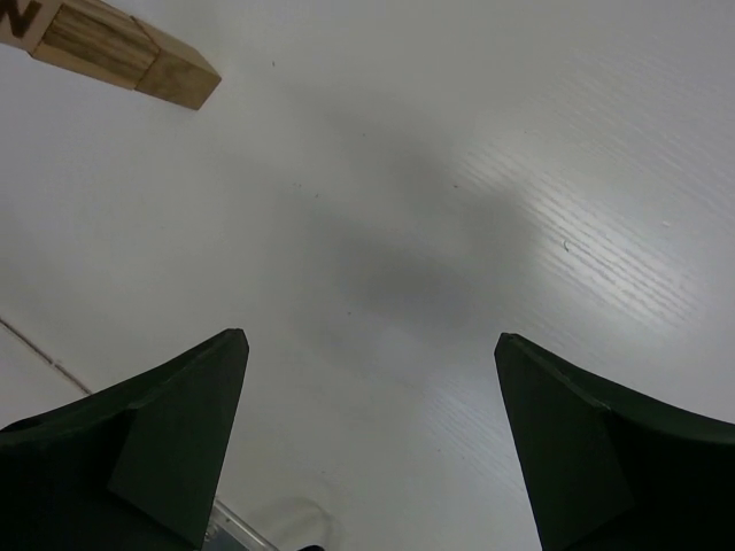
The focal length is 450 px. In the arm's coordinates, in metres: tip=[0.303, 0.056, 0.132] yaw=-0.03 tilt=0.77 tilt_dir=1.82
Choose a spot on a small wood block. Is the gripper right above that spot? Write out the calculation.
Small wood block: pixel (179, 77)
Going straight down, the gripper lands at: (428, 287)
Error right in the image: about -0.150 m
Error up in the image: about 0.132 m
Image right, in the arm's axes = (cos(yaw), sin(yaw)) = (cos(-0.03), sin(-0.03)) = (1.000, -0.030)
Image up, in the arm's axes = (-sin(yaw), cos(yaw)) = (0.030, 1.000)
Move = error right * image right + error up * image up = -0.150 * (1.000, -0.030) + 0.132 * (0.030, 1.000) = (-0.146, 0.137) m
New position = tip + move = (0.303, 0.056) + (-0.146, 0.137) = (0.157, 0.193) m
Distance to move = sqrt((-0.146)^2 + 0.137^2) = 0.200 m
Lined up (within 0.02 m)? 0.200 >= 0.02, so no
